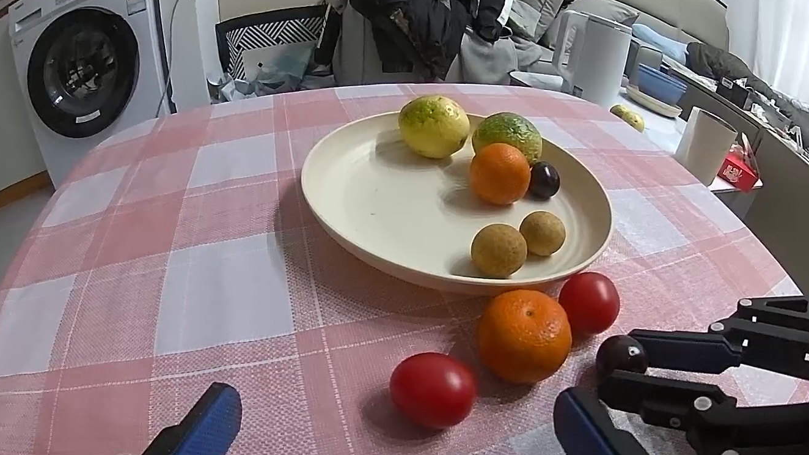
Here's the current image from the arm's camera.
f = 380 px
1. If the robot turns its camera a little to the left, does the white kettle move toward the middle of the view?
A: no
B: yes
A
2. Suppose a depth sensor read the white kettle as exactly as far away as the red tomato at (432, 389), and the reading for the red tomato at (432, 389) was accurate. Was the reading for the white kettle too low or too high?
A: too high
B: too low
B
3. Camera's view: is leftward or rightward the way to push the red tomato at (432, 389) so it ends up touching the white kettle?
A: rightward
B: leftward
A
